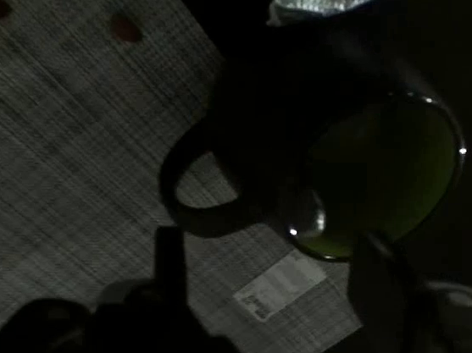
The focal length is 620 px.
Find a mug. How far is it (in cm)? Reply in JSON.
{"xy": [329, 131], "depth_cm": 24.8}
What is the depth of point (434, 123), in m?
0.261
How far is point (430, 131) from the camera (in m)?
0.263
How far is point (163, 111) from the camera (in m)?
0.347
